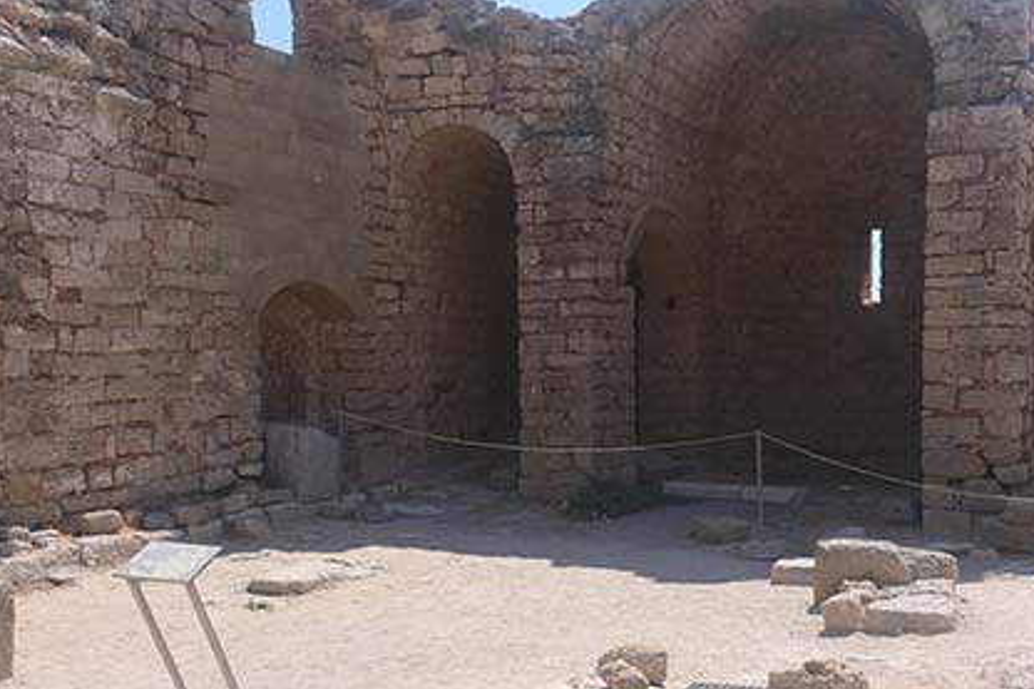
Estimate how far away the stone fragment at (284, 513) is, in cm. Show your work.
Edges: (267, 516), (309, 509)
Actual size ≈ 43.9 cm
Apparent size = √((309 - 267)² + (516 - 509)²) = 43 px
Focal length ≈ 1160 px
Distance from the camera = focal length × actual size / apparent size = 1160 × 43.9 / 43 = 1184.3 cm
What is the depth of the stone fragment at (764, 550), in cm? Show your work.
Edges: (738, 548), (785, 551)
Actual size ≈ 40.2 cm
Apparent size = √((785 - 738)² + (551 - 548)²) = 47 px
Distance from the camera = focal length × actual size / apparent size = 1160 × 40.2 / 47 = 992.2 cm
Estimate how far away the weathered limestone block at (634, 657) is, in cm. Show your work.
Edges: (597, 658), (667, 676)
Actual size ≈ 32.9 cm
Apparent size = √((667 - 597)² + (676 - 658)²) = 72 px
Distance from the camera = focal length × actual size / apparent size = 1160 × 32.9 / 72 = 530.1 cm
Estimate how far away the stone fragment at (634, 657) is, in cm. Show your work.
Edges: (597, 658), (667, 676)
Actual size ≈ 32.9 cm
Apparent size = √((667 - 597)² + (676 - 658)²) = 72 px
Distance from the camera = focal length × actual size / apparent size = 1160 × 32.9 / 72 = 530.1 cm
